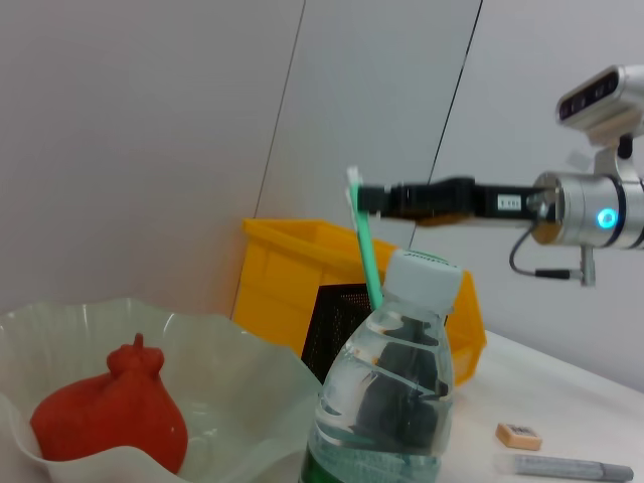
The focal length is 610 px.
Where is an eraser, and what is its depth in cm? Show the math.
Pixel: (518, 434)
Edge pixels: (497, 434), (540, 439)
Size in the image = √((540 - 497)² + (439 - 434)²) = 43 px
Actual size ≈ 3.6 cm
Depth = focal length × actual size / size in the image = 610 × 3.6 / 43 = 51.1 cm
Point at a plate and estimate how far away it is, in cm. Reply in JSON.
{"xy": [243, 352], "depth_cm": 47.2}
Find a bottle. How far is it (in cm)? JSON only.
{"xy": [386, 393], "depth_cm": 25.4}
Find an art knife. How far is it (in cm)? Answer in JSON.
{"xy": [564, 466], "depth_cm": 49.3}
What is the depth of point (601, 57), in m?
0.83
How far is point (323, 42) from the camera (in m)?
0.63
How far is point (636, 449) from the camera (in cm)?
59.5
